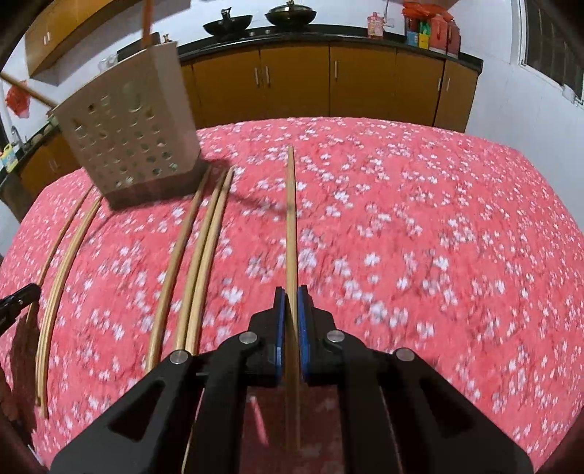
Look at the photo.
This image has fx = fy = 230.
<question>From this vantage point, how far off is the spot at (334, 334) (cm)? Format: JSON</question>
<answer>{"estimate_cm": 7.5}</answer>
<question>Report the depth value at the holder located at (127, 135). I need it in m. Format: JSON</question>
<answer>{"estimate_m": 0.142}</answer>
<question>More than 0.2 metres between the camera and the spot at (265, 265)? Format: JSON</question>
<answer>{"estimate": false}</answer>
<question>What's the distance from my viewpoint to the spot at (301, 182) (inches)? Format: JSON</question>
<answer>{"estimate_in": 8.0}</answer>
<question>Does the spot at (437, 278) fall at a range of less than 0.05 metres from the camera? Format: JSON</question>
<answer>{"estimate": false}</answer>
